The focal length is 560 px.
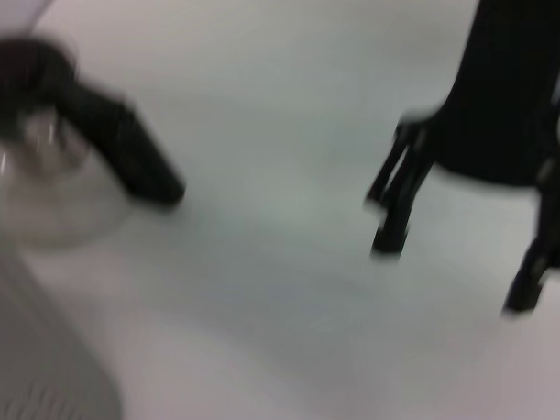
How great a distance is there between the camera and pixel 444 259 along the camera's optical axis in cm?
35.8

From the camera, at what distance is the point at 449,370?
0.32 meters

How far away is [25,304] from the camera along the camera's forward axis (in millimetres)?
193

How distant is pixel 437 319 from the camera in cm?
33.7

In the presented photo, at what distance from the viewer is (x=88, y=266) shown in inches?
14.64

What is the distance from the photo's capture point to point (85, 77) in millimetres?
474

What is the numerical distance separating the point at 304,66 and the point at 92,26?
0.20 m

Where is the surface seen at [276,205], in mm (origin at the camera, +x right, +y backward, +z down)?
(-3, -389, -3)

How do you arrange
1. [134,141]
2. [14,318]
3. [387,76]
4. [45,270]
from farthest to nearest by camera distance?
1. [387,76]
2. [45,270]
3. [134,141]
4. [14,318]

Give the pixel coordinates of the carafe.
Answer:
(47, 166)

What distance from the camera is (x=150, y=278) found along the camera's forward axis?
364 millimetres

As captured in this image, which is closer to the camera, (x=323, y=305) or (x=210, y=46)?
(x=323, y=305)

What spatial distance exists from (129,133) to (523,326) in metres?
0.25

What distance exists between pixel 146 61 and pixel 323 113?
0.16 meters

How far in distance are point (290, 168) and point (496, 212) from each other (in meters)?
0.14

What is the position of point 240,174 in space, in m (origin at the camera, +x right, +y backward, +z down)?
(-0.029, -0.407, -0.026)

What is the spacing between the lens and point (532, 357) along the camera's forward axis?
0.32 m

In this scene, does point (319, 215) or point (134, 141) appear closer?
point (134, 141)
